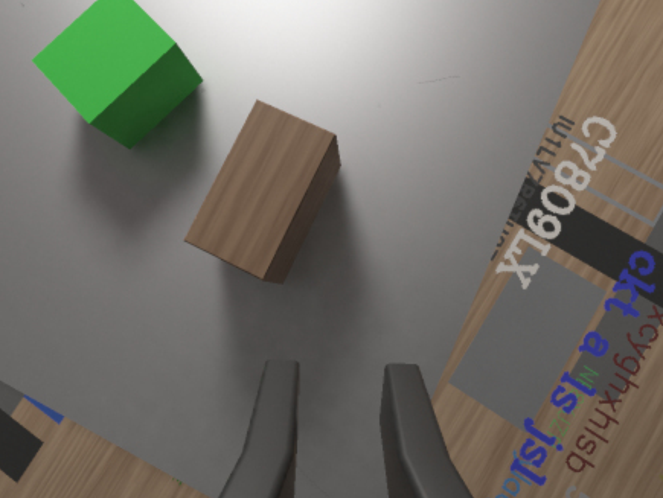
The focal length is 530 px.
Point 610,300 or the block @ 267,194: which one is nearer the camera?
It's the block @ 267,194.
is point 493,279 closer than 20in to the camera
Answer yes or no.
Yes
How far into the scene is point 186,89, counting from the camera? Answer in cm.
27.8cm from the camera.
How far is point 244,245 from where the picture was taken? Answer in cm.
Looks like 21.9cm.
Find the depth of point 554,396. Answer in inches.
That's 10.3in.
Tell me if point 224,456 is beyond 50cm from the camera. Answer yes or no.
No
